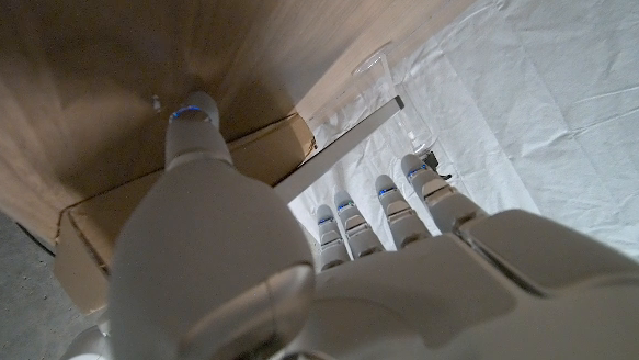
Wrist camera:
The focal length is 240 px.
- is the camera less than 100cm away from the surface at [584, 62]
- Yes
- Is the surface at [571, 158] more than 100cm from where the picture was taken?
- No
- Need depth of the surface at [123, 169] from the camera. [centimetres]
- 15.2cm from the camera.
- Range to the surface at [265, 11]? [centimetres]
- The surface at [265, 11] sits about 10.5cm away.
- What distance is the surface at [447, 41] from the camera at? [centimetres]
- The surface at [447, 41] sits about 59.5cm away.
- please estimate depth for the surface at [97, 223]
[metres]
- Looks like 0.154m.
